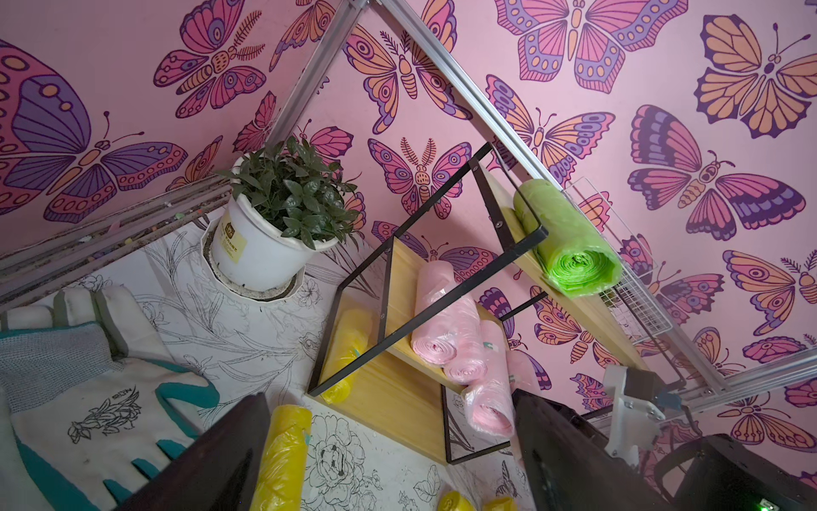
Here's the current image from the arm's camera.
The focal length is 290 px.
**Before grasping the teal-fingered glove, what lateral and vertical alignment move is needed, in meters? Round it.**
0.25 to the left / 0.15 down

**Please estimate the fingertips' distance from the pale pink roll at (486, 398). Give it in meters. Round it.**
0.28

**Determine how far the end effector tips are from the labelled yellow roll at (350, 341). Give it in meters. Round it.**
0.36

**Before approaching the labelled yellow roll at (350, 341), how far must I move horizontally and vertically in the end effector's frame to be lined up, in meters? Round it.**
0.07 to the left / 0.23 down

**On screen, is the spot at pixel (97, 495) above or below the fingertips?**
below

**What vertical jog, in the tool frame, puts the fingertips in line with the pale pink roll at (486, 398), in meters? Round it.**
0.20 down

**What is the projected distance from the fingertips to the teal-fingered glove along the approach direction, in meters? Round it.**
0.09

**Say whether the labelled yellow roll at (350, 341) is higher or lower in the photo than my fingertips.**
higher

